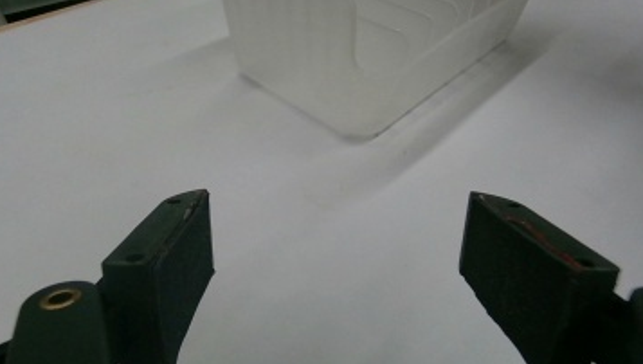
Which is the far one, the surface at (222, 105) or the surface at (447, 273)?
The surface at (222, 105)
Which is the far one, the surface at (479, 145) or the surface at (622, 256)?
The surface at (479, 145)
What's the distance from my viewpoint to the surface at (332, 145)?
24.7 centimetres
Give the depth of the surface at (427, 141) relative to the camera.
25.5 centimetres
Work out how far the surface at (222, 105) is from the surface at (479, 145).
17.3 centimetres
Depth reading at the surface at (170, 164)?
22.9 centimetres
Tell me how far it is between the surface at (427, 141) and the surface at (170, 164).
16.1 centimetres
